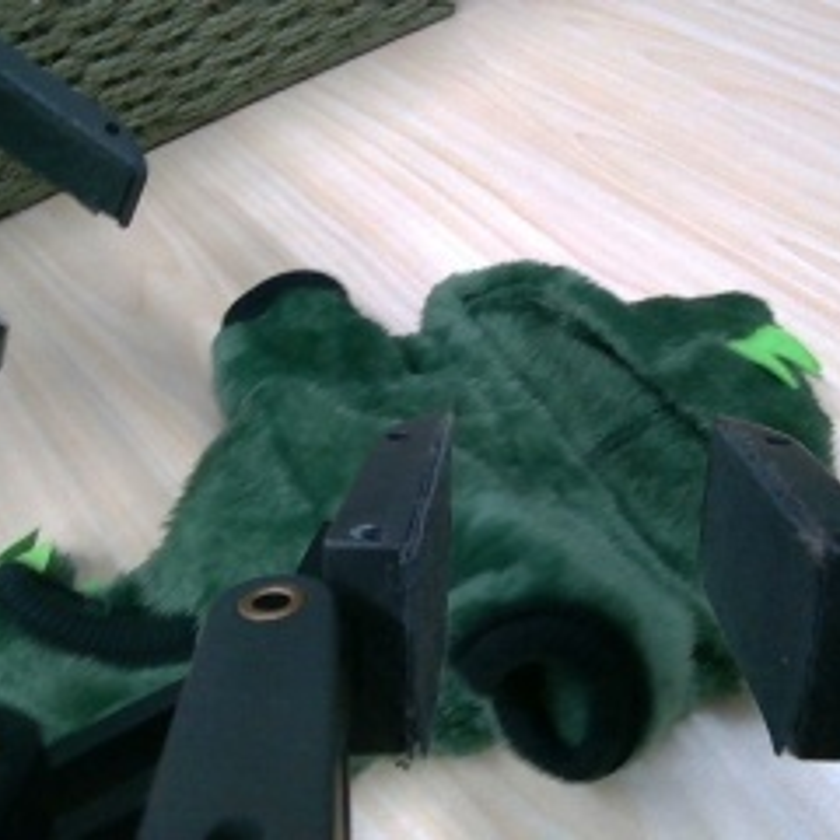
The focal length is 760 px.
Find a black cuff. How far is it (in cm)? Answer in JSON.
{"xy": [551, 663], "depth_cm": 14.4}
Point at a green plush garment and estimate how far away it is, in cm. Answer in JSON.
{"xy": [582, 379], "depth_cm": 22.4}
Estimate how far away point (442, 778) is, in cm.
17.9
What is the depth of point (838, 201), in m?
0.286
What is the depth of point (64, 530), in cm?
22.6
